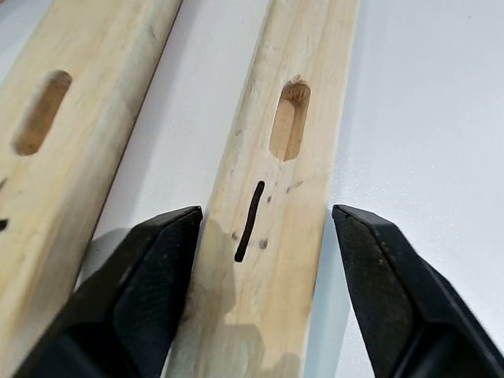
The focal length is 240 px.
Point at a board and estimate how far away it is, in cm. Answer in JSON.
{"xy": [246, 320], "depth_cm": 7.7}
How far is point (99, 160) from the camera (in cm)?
9.7
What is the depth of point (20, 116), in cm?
9.4
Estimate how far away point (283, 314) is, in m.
0.079
